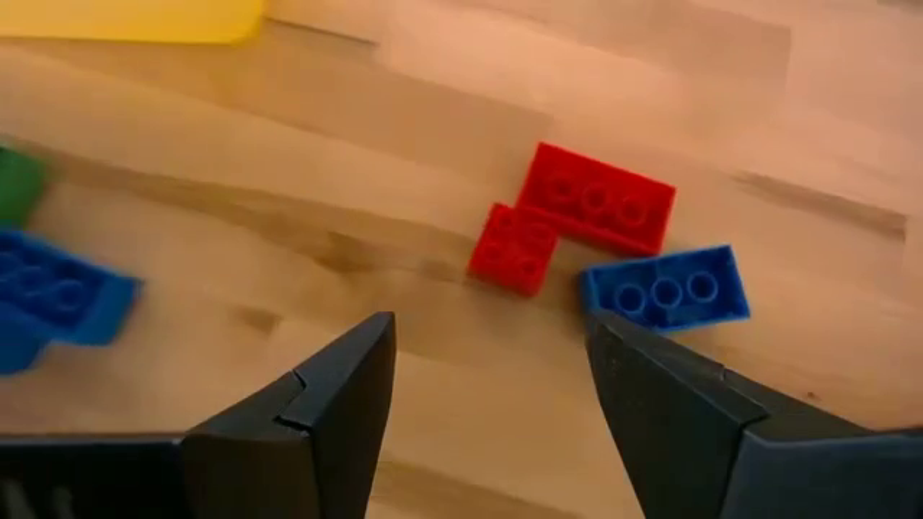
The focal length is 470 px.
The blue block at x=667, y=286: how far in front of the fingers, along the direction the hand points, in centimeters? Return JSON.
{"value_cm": 8.8}
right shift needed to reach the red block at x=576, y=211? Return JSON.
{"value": true}
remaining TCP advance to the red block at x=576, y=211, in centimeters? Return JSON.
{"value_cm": 11.3}
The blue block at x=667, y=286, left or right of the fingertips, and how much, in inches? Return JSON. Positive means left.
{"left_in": -3.1}
